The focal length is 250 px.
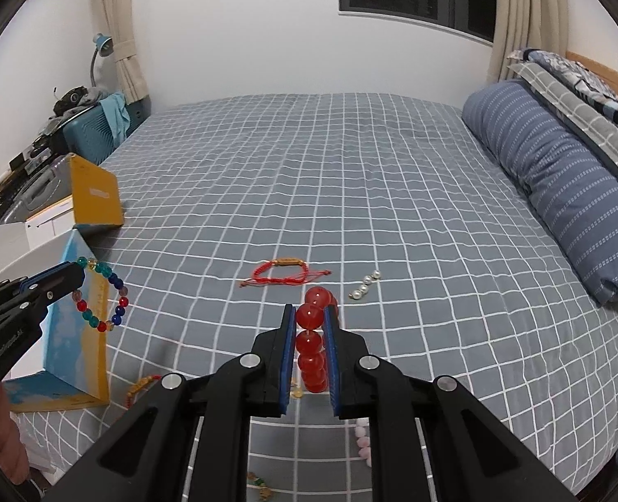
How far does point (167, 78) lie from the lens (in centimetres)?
86.8

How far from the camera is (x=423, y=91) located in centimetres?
85.2

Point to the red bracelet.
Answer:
[312, 344]

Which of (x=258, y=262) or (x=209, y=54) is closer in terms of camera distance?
(x=258, y=262)

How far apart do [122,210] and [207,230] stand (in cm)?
29.5

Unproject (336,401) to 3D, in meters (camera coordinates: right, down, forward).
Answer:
(0.008, 0.042, 0.062)

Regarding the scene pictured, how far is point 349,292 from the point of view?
0.320m

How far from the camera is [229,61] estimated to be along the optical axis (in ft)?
2.739

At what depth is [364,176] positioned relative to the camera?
0.548m

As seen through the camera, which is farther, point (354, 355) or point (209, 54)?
point (209, 54)

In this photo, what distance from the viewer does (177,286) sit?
1.077ft

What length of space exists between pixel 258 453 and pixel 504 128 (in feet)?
2.970

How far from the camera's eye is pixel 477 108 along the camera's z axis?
2.079 feet

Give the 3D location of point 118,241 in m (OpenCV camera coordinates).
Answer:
(-0.386, -0.020, 0.408)

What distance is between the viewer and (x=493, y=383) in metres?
0.209

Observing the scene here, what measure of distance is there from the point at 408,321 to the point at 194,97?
1.251 meters

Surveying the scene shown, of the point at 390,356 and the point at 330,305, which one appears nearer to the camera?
the point at 330,305

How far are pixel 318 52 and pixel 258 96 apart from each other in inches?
12.44
